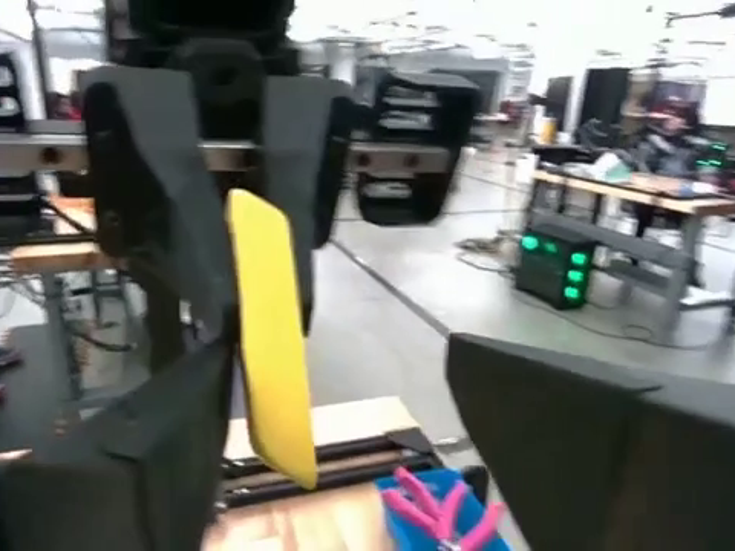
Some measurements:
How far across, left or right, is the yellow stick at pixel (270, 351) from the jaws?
Left by 16 mm
